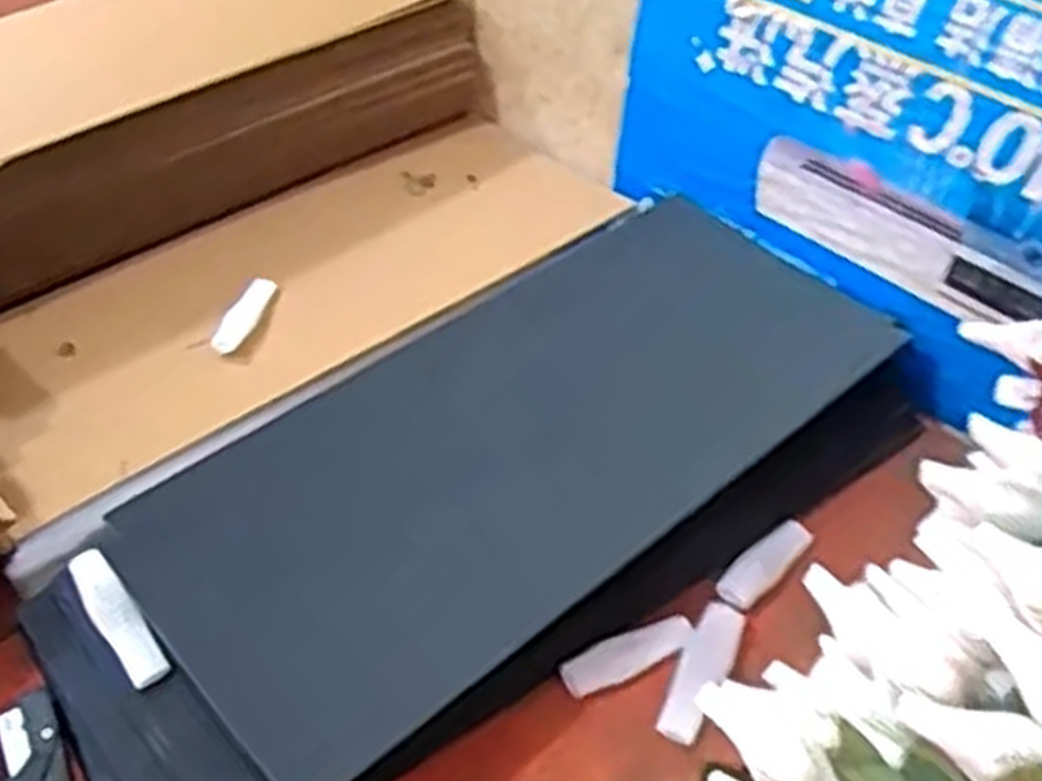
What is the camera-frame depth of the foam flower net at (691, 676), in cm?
67.2
